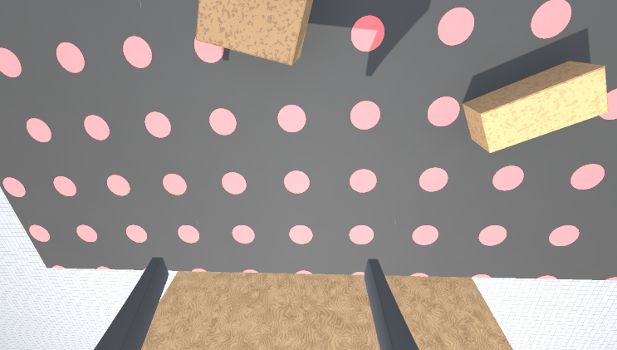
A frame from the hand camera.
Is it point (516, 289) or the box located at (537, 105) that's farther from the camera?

Point (516, 289)

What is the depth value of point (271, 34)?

6.2 inches

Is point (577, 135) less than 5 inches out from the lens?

No

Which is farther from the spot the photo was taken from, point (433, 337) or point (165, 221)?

Point (433, 337)

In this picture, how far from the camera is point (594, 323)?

47.1 inches

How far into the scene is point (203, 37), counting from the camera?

6.3 inches

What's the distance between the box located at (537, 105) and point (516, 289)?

48.3 inches

